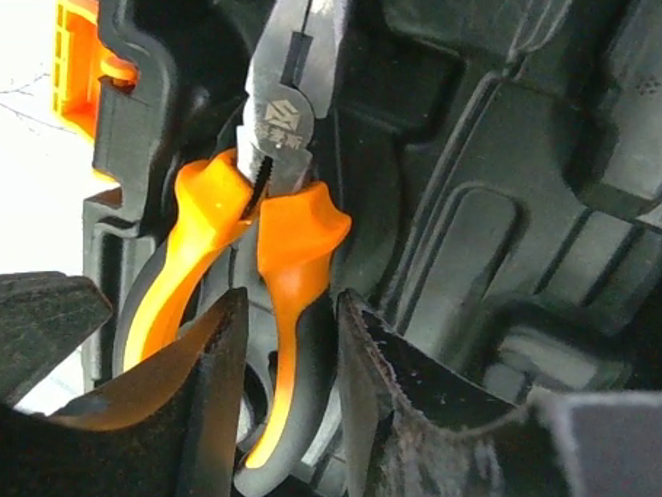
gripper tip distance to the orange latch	9.3 cm
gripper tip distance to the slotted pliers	3.7 cm
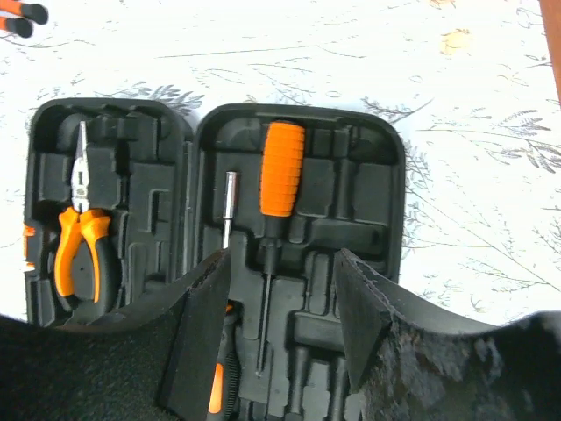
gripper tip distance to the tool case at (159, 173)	15.1 cm
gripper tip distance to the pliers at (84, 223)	20.8 cm
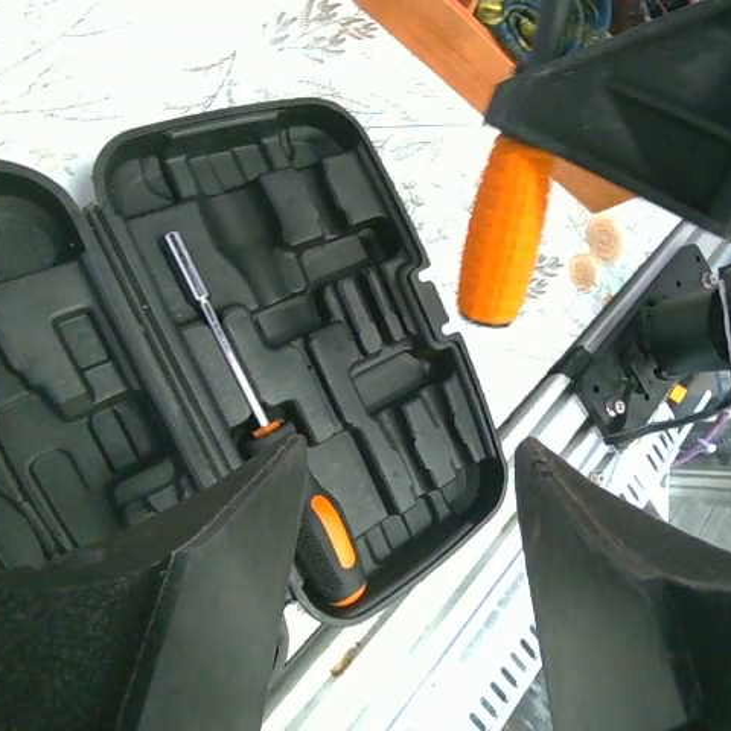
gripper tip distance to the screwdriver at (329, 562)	16.0 cm
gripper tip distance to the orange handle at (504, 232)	8.5 cm
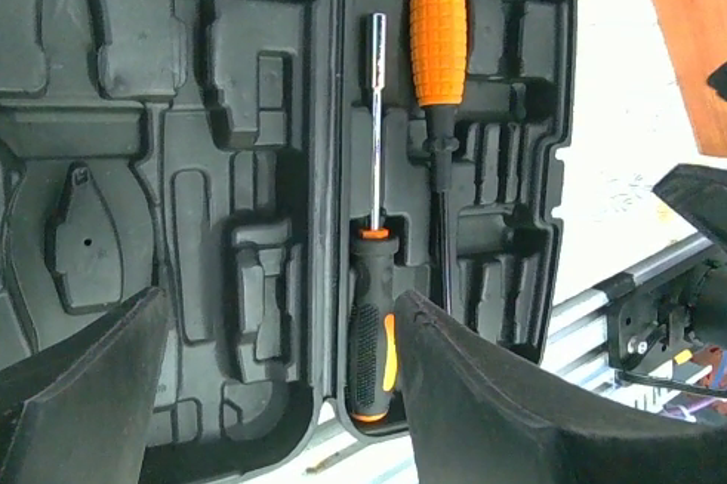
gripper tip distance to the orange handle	18.6 cm
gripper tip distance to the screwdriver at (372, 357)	14.4 cm
